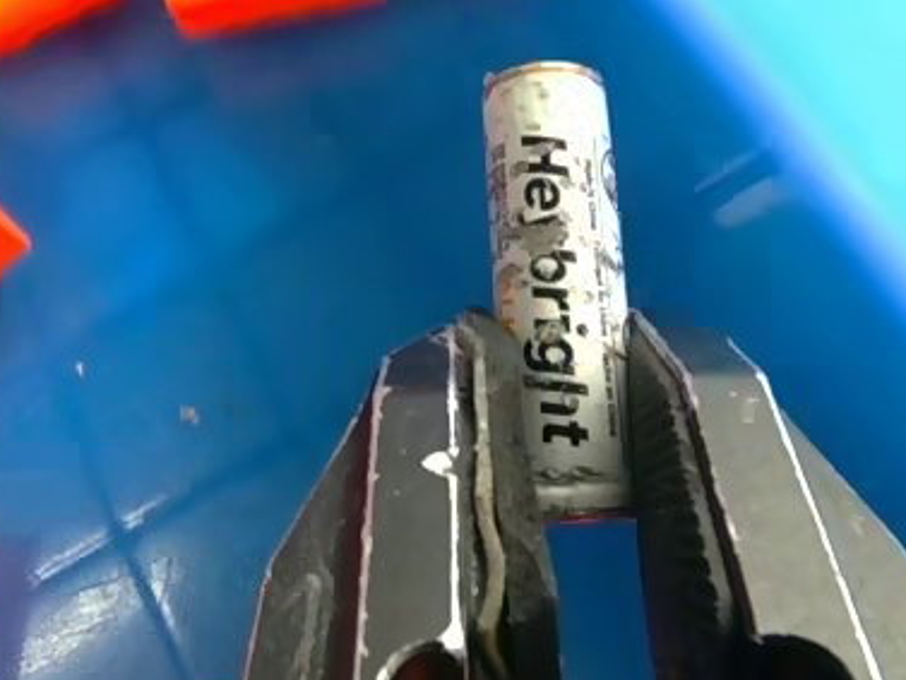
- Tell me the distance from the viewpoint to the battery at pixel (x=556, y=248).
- 99 mm
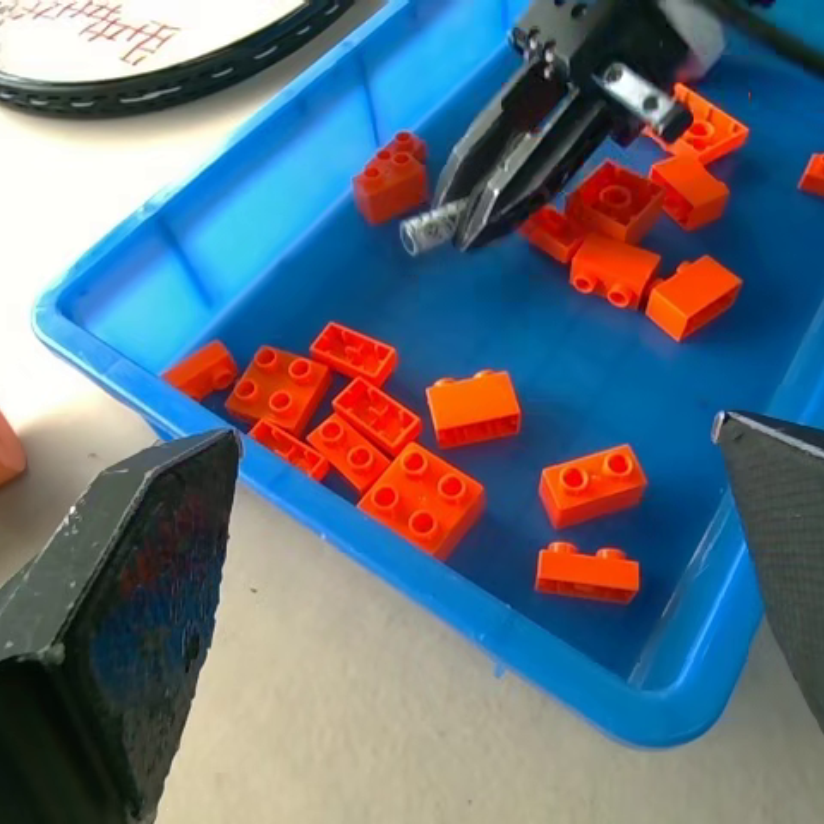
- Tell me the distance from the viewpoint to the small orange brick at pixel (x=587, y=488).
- 209 mm
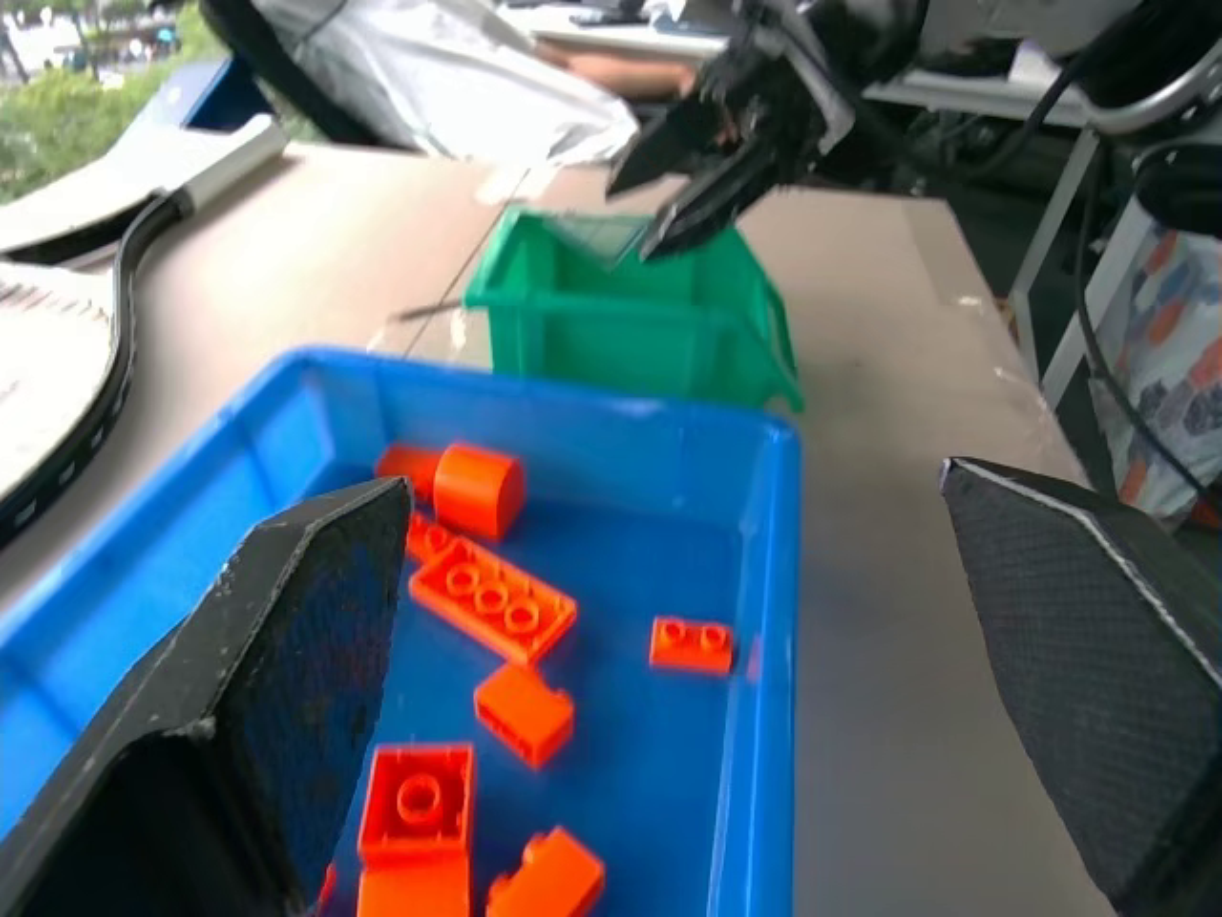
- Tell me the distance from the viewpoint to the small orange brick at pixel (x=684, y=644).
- 267 mm
